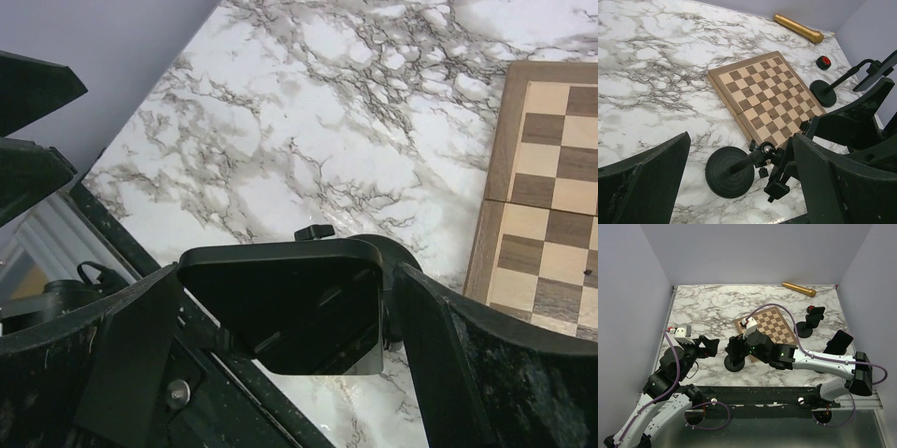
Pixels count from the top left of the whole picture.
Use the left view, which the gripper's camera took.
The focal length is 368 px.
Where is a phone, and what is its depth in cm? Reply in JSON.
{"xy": [289, 303], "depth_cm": 15.8}
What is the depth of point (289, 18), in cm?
48.6
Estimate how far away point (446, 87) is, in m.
0.389
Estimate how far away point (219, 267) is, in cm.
14.1
